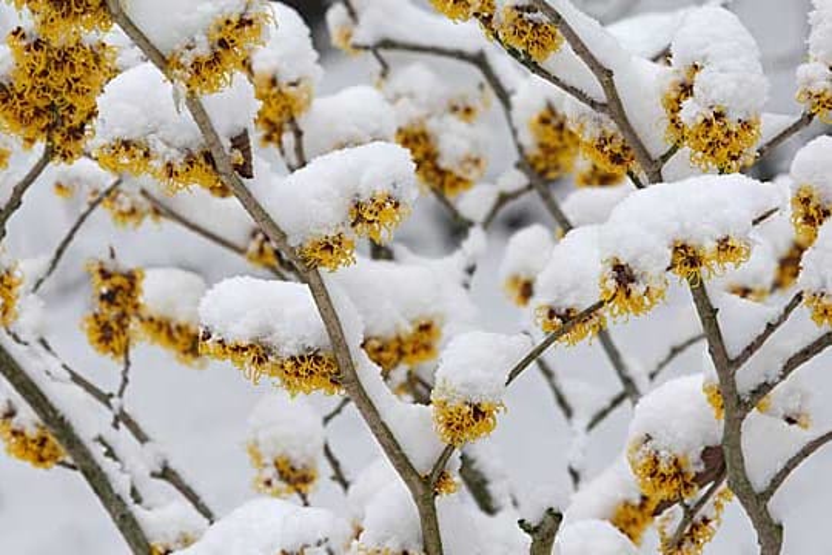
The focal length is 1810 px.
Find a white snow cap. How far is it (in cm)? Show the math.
Location: (162, 114)
Edges: (99, 111), (256, 111)
Size in pixels = 256 - 99 = 157 px
Actual size: about 6.9 cm
Depth = focal length * actual size / size in pixels = 1810 * 6.9 / 157 = 79.5 cm
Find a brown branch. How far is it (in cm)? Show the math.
Location: (74, 233)
Edges: (33, 292), (116, 179)
Size in pixels = sqrt((116 - 33)^2 + (292 - 179)^2) = 140 px
Actual size: about 8.9 cm
Depth = focal length * actual size / size in pixels = 1810 * 8.9 / 140 = 115.1 cm
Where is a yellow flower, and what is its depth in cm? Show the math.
Location: (219, 51)
Edges: (182, 82), (265, 11)
Size in pixels = sqrt((265 - 182)^2 + (82 - 11)^2) = 109 px
Actual size: about 4.4 cm
Depth = focal length * actual size / size in pixels = 1810 * 4.4 / 109 = 73.1 cm
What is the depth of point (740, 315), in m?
0.868
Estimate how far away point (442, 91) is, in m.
1.364
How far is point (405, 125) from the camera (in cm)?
132.2
